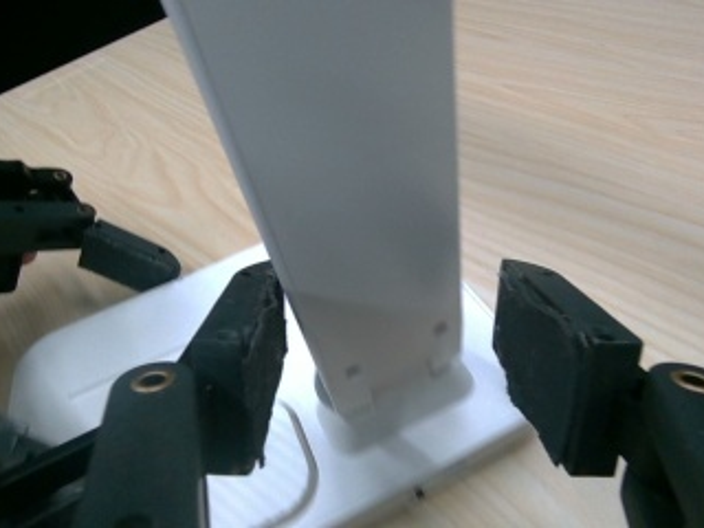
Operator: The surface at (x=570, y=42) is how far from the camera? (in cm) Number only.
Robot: 32
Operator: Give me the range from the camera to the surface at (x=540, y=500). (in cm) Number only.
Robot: 14
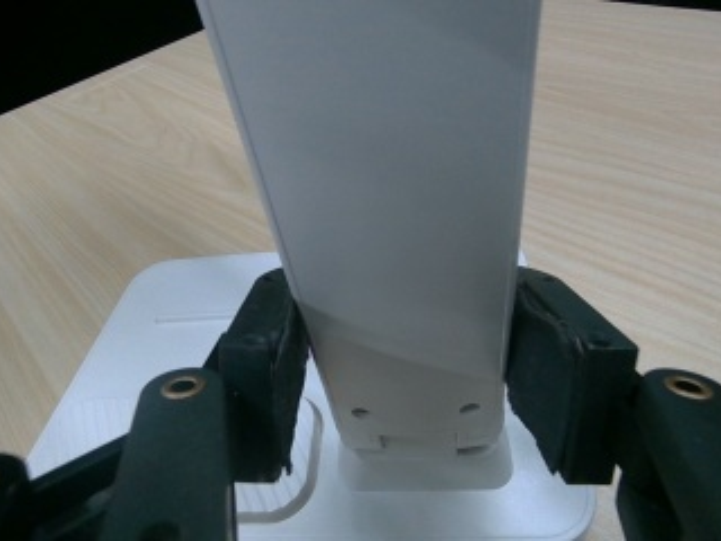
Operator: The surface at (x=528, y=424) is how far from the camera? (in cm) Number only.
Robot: 9
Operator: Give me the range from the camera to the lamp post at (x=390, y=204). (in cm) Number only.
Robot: 7
